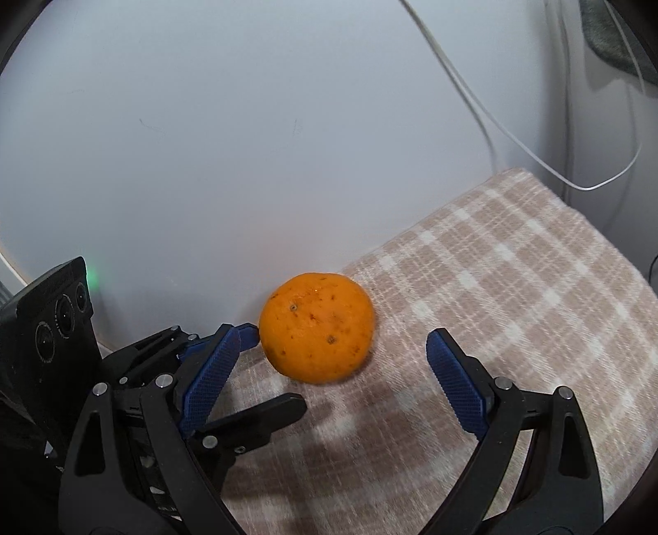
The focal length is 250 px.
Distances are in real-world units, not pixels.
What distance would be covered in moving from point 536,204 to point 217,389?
0.811ft

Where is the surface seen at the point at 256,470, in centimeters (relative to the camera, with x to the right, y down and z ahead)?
(-5.1, 14.5, 12.3)

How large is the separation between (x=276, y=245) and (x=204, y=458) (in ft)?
0.47

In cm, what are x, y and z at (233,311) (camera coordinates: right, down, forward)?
(-8.5, 4.5, 20.6)

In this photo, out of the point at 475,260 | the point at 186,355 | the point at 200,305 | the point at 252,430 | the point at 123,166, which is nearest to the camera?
the point at 252,430

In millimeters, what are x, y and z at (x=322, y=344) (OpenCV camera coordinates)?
(-5, 44, 126)

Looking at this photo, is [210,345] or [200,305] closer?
[210,345]

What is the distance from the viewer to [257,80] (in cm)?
10.9

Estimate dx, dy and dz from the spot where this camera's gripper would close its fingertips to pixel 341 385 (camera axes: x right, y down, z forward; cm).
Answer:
(0.5, 4.4, 1.8)

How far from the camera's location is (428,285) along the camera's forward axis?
0.543 ft

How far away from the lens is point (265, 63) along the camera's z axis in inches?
4.11

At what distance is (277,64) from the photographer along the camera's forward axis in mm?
107

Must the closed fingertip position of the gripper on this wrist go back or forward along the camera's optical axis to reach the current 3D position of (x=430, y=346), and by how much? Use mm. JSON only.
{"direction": "back", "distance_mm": 24}

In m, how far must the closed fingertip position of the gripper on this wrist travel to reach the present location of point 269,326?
0.04

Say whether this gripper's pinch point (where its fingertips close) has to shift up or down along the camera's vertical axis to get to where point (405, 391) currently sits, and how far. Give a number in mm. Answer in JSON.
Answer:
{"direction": "down", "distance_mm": 40}

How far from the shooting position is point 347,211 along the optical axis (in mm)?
182

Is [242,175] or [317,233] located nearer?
[242,175]

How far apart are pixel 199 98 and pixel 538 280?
23.4 cm

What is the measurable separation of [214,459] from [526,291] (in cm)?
19.3

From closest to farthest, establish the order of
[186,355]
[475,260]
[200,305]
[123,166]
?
1. [123,166]
2. [186,355]
3. [475,260]
4. [200,305]

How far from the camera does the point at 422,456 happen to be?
3.85 inches

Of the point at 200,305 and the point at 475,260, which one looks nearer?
the point at 475,260

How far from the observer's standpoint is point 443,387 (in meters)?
0.09

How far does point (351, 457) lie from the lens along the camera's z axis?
4.42 inches

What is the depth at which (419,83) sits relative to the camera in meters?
0.14

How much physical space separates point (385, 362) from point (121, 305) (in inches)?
8.64

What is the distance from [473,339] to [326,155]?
145mm
